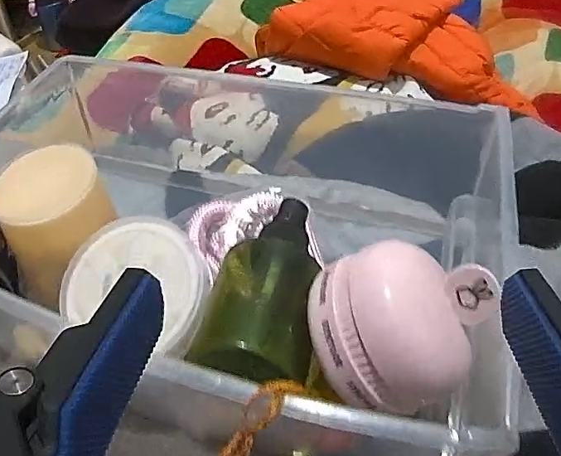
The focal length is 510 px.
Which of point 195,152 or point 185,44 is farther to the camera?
point 185,44

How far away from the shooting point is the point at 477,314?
0.162m

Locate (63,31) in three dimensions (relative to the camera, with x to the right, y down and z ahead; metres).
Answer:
(-0.455, -0.384, 0.930)

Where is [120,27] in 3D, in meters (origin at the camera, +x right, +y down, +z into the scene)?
(-0.289, -0.341, 0.825)

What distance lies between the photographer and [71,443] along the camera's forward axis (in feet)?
0.236

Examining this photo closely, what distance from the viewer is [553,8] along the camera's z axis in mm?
699

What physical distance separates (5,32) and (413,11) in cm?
180.7

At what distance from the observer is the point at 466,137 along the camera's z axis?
0.781 feet

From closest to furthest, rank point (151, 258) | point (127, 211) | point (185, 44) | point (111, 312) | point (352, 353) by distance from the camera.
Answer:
1. point (111, 312)
2. point (352, 353)
3. point (151, 258)
4. point (127, 211)
5. point (185, 44)

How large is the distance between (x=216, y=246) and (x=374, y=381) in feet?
0.364

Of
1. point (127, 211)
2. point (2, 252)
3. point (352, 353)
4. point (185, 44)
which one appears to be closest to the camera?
point (352, 353)

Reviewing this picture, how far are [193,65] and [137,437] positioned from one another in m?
0.641

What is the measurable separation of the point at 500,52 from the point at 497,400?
68.3 centimetres

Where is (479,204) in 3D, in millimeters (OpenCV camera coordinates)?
(101, -10, 249)

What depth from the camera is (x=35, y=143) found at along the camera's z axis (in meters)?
0.274

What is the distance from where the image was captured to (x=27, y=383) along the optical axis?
0.078 meters

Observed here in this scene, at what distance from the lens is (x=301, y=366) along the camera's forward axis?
0.162 meters

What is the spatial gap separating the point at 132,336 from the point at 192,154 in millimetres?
211

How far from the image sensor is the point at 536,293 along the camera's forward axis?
3.82 inches

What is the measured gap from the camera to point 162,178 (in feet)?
1.032

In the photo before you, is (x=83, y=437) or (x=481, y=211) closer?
(x=83, y=437)

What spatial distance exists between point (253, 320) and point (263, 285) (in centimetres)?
1.5

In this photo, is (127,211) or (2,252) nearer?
(2,252)
